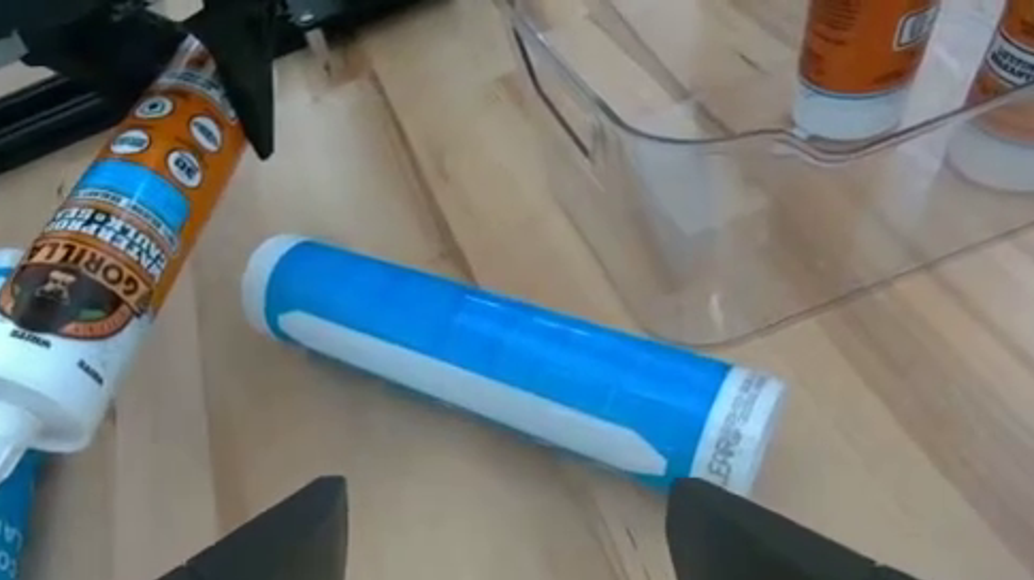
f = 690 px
1. If the nozzle and the blue tube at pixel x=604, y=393 were swept leftward together in the camera's view, which of the blue tube or the nozzle would be at the back, liable to be bumped from behind?
The blue tube.
2. Suppose the blue tube gets towed away from the nozzle. Which side of the blue tube is at the front, right or left?
Right.
